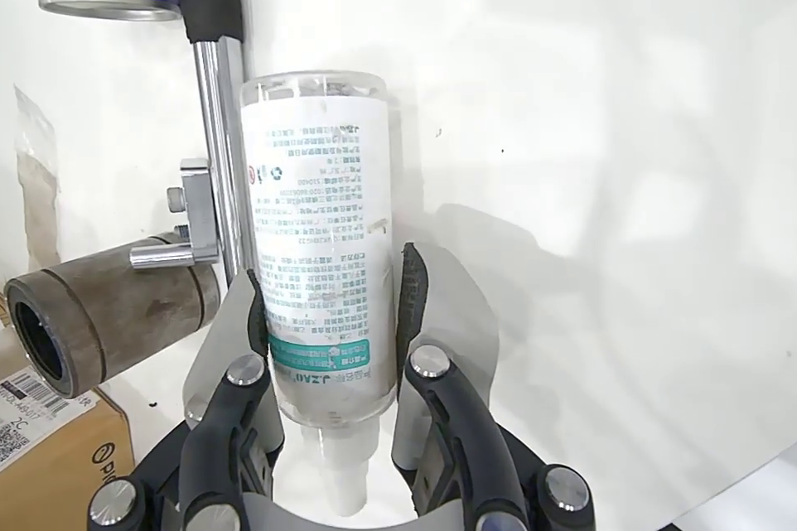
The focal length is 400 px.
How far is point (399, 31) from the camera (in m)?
0.104
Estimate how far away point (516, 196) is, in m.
0.102
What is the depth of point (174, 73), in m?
0.154
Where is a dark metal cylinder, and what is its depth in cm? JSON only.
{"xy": [86, 318], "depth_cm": 14.3}
